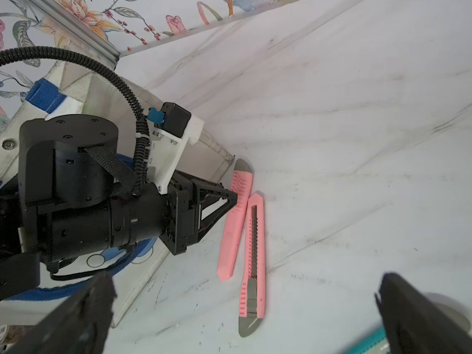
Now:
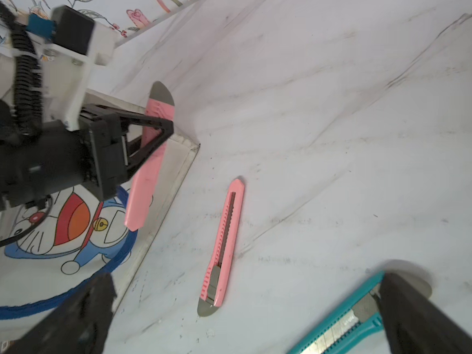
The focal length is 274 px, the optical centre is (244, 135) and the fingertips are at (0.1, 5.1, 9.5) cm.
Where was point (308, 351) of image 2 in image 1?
out of view
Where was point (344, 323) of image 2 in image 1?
[380, 348]
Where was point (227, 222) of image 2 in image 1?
[261, 236]
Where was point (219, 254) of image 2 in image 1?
[251, 267]
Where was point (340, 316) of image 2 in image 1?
[377, 341]
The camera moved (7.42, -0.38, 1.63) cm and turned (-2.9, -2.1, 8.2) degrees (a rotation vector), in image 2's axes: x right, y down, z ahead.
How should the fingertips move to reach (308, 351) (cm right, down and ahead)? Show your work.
In image 1: out of view, so can't triangulate
Depth by eye ≈ 26.2 cm
Right of the camera ≈ 6.2 cm
Down from the camera ≈ 19.4 cm
From the fingertips = (right, down, depth) − fingertips = (6.2, 19.4, 26.2) − (0.1, 5.1, 9.5) = (6.1, 14.3, 16.7) cm
Between the fingers? no
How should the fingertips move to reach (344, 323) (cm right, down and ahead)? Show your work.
In image 1: (380, 348)
Lens distortion: small
With the camera's turn undone = (380, 348) rotated by (2.9, 2.1, -8.2) degrees = (415, 309)
Shift in x = 415 − 344 = 71 px
Pixels from centre = 415 − 244 = 171 px
Depth = (focal length × move right − pixels from centre × move ahead) ÷ shift = (274 × 7.42 − 171 × 1.63) ÷ 71 = (2033.08 − 278.73) ÷ 71 = 1754.35 ÷ 71 = 24.7 cm
Right of the camera ≈ 9.0 cm
Down from the camera ≈ 15.9 cm
From the fingertips = (right, down, depth) − fingertips = (9.0, 15.9, 24.7) − (0.1, 5.1, 9.5) = (8.9, 10.8, 15.2) cm
Between the fingers? no
